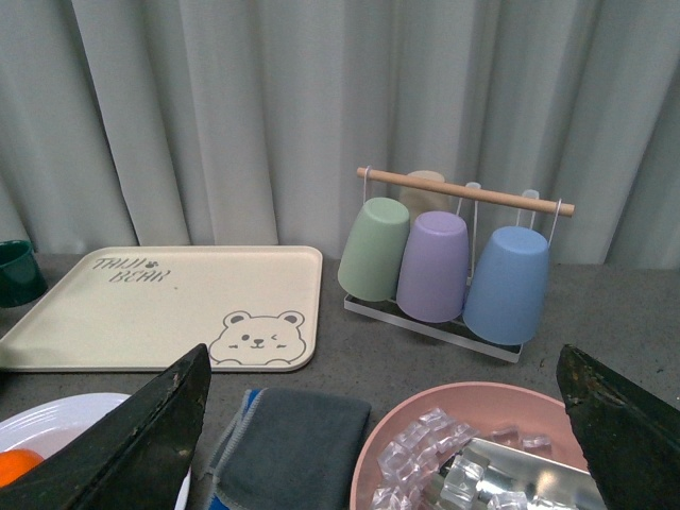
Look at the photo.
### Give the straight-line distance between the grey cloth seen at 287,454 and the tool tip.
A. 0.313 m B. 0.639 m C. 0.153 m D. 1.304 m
A. 0.313 m

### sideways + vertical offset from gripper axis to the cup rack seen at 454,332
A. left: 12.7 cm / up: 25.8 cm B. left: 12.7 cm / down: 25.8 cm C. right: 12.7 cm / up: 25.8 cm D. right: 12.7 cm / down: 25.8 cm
D. right: 12.7 cm / down: 25.8 cm

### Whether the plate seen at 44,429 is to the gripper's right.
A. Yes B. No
B. No

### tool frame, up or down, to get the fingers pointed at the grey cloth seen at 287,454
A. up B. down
B. down

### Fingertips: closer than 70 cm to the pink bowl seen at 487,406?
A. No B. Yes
B. Yes

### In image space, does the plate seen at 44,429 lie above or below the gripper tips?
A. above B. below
B. below

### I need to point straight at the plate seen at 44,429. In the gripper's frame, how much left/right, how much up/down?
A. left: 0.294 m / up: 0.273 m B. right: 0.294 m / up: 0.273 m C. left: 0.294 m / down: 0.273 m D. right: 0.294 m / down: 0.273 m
C. left: 0.294 m / down: 0.273 m

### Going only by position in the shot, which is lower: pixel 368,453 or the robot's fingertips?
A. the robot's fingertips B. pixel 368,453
B. pixel 368,453

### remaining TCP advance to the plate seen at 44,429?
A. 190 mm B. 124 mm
A. 190 mm

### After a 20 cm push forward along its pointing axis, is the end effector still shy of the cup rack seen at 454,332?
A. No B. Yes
B. Yes

